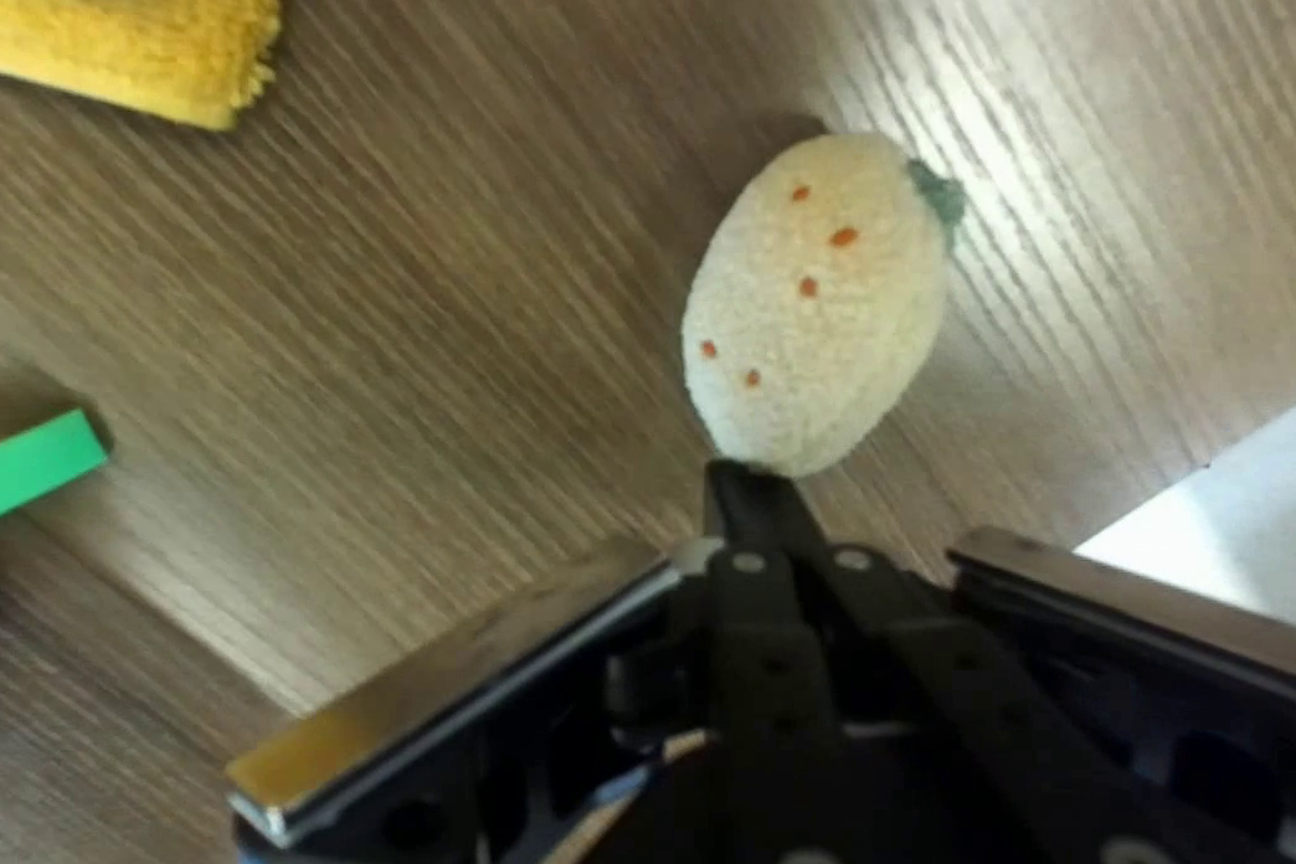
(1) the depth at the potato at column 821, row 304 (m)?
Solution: 0.140m
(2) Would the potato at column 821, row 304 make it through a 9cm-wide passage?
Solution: Yes
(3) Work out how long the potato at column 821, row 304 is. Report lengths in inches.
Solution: 2.2in
